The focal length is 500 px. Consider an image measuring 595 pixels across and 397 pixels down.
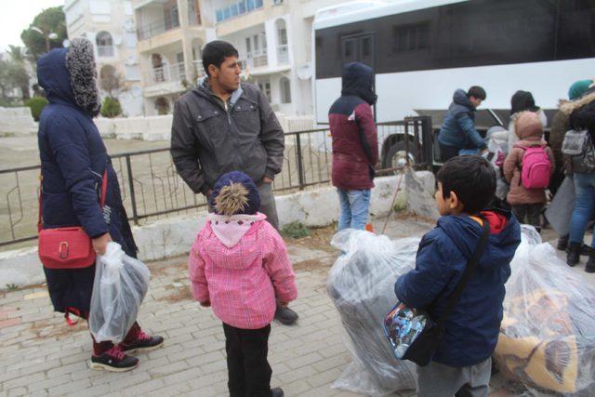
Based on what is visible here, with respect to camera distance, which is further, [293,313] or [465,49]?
[465,49]

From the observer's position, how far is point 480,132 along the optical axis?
25.6ft

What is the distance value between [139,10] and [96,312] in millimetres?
40894

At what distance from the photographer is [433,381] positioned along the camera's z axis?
217cm

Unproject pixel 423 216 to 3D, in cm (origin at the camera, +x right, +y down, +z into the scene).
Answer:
(162, 23, 645)

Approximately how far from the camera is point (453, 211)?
206cm

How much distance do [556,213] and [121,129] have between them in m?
27.0

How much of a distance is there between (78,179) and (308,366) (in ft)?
5.70

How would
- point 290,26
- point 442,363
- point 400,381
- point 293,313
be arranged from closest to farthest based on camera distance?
point 442,363 → point 400,381 → point 293,313 → point 290,26

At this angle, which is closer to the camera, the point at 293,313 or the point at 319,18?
the point at 293,313

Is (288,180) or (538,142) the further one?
(288,180)

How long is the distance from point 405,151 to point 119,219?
4.46m

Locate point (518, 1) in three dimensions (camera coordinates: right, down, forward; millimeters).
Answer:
(3271, -2920, 7422)

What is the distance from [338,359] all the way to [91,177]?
6.06 feet

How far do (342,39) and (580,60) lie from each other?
5.14 meters

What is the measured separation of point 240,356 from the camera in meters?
2.54

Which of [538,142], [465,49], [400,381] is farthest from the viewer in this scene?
[465,49]

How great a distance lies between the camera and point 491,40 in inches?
309

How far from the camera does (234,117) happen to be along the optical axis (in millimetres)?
3432

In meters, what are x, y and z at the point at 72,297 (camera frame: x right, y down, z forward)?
(-1.36, 0.60, 3.03)

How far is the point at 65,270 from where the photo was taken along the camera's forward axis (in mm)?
2979

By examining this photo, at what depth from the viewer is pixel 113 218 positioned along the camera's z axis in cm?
305

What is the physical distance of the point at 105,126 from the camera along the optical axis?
29.9 m
